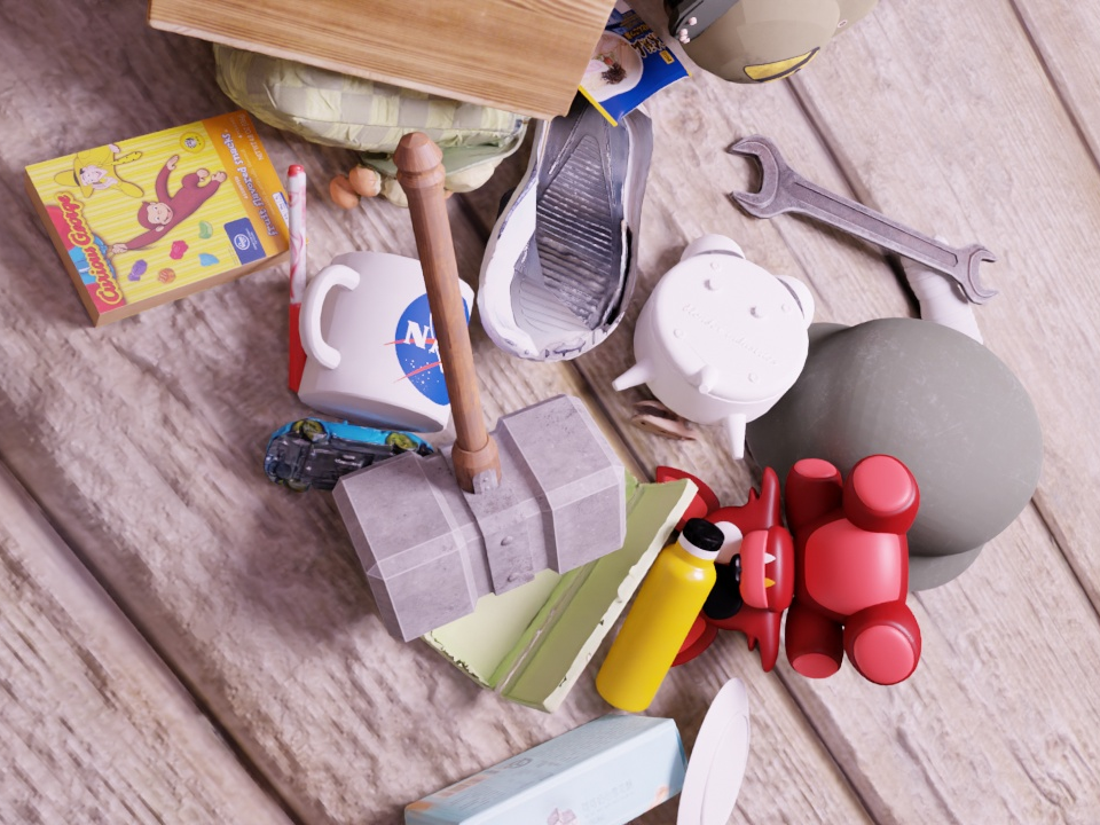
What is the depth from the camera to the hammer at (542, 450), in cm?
57.2
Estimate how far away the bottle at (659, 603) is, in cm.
72.7
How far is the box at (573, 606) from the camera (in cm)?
71.5
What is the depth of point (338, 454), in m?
0.652
